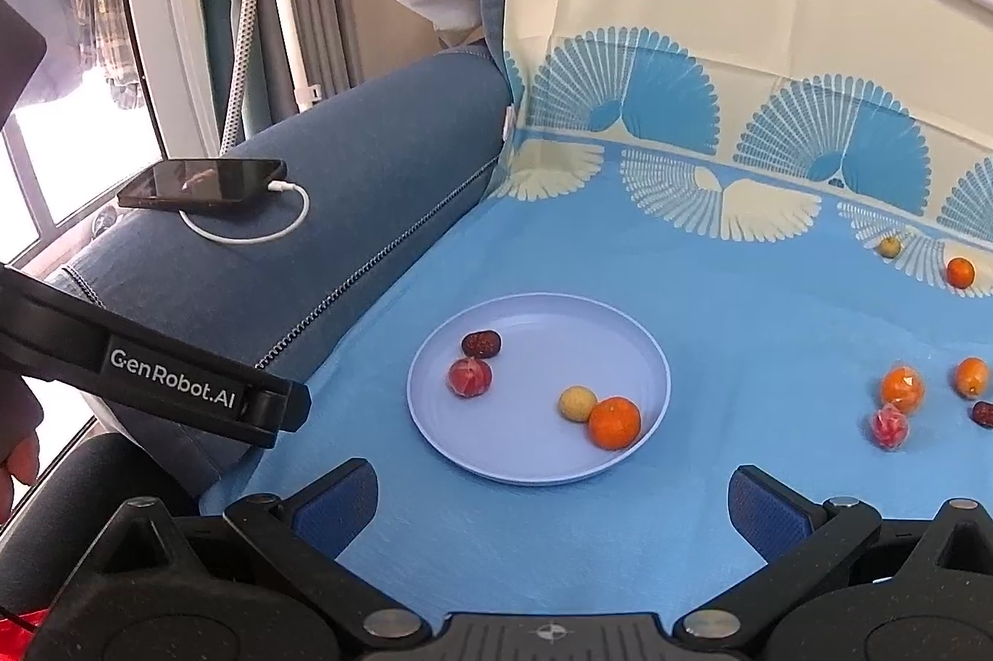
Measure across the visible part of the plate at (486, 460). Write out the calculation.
Physical size ≈ 19.9 cm
Edges: (406, 389), (670, 389)
Apparent size = 670 - 406 = 264 px
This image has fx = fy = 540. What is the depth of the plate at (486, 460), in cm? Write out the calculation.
Depth = focal length × physical size / apparent size = 540 × 19.9 / 264 = 40.7 cm
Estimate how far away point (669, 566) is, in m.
0.311
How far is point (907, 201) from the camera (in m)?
0.603
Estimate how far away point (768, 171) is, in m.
0.663
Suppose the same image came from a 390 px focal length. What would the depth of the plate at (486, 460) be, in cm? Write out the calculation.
Depth = focal length × physical size / apparent size = 390 × 19.9 / 264 = 29.4 cm
